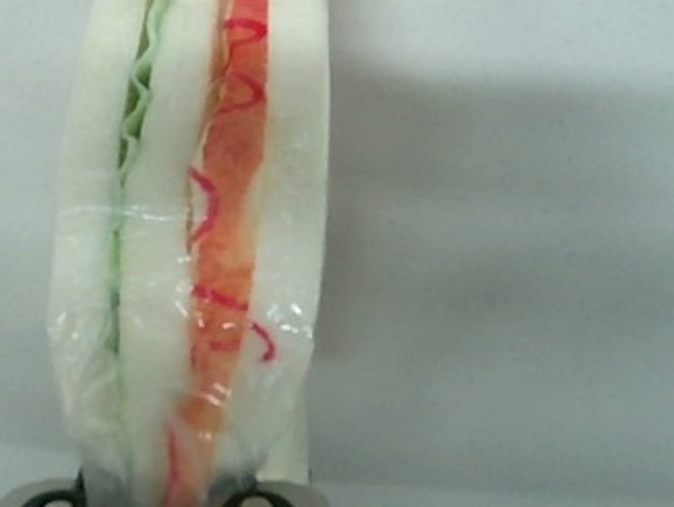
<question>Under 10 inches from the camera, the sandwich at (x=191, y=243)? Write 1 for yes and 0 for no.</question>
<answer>1</answer>
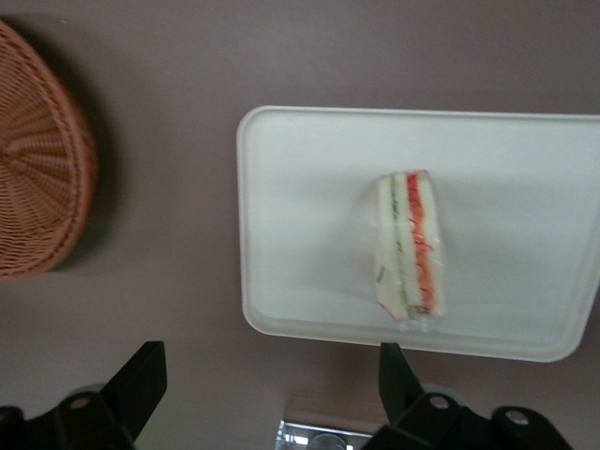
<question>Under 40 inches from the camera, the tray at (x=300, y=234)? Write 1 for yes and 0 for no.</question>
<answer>1</answer>
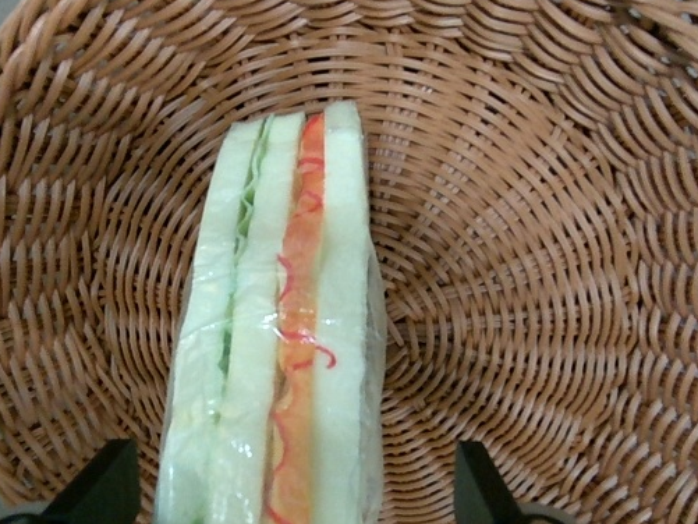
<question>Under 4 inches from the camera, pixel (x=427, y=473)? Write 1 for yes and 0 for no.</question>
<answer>0</answer>
